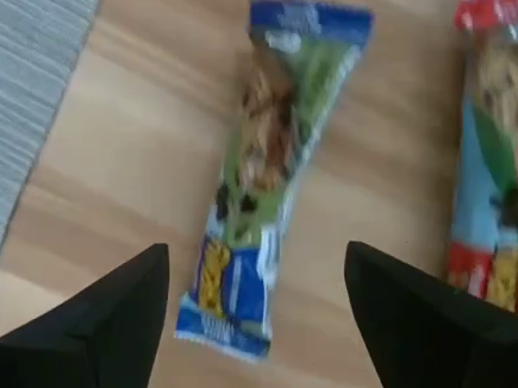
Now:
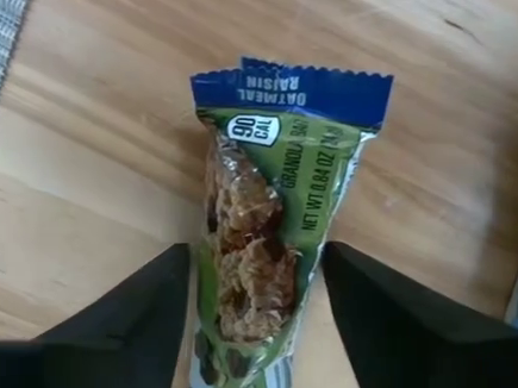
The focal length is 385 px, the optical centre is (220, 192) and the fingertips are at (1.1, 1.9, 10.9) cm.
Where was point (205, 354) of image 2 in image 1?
[222, 199]
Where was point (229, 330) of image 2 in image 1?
[244, 175]
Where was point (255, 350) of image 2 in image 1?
[261, 195]
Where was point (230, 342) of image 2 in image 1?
[243, 185]
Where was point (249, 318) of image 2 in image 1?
[260, 169]
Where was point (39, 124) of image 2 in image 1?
[114, 63]
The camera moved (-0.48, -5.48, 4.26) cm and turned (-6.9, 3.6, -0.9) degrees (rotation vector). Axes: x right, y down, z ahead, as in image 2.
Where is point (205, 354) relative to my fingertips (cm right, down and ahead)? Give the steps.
In image 1: (222, 199)
Lens distortion: small
With the camera's turn undone = (222, 199) rotated by (6.9, -3.6, 0.9) degrees = (198, 152)
Disparity in y = 152 - 354 = -202 px
Pixels from centre = 152 - 192 = -40 px
Depth = (focal length × move down - pixels from centre × move ahead) / disparity = (385 × (-5.48) - (-40) × 4.26) / (-202) = (-2109.8 - (-170.4)) / (-202) = -1939.4 / (-202) = 9.6 cm
Right of the camera = (x - centre x) × depth / focal length = (205 - 220) × 9.6 / 385 = -0.4 cm
Down from the camera = (y - centre y) × depth / focal length = (354 - 192) × 9.6 / 385 = 4.0 cm
From the fingertips = (right, down, depth) - fingertips = (-0.4, 4.0, 9.6) - (1.1, 1.9, 10.9) = (-1.5, 2.1, -1.3) cm
Would closing now pinch that exact spot? maybe
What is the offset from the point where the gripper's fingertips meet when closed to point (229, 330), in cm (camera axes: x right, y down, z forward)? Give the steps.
In image 1: (244, 175)
Lens distortion: small
With the camera's turn undone = (244, 175) rotated by (6.9, -3.6, 0.9) degrees = (221, 128)
Disparity in y = 128 - 330 = -202 px
Pixels from centre = 128 - 192 = -64 px
Depth = (focal length × move down - pixels from centre × move ahead) / disparity = (385 × (-5.48) - (-64) × 4.26) / (-202) = (-2109.8 - (-272.64)) / (-202) = -1837.16 / (-202) = 9.1 cm
Right of the camera = (x - centre x) × depth / focal length = (229 - 220) × 9.1 / 385 = 0.2 cm
Down from the camera = (y - centre y) × depth / focal length = (330 - 192) × 9.1 / 385 = 3.3 cm
From the fingertips = (right, down, depth) - fingertips = (0.2, 3.3, 9.1) - (1.1, 1.9, 10.9) = (-0.9, 1.4, -1.8) cm
Would closing now pinch that exact spot? yes
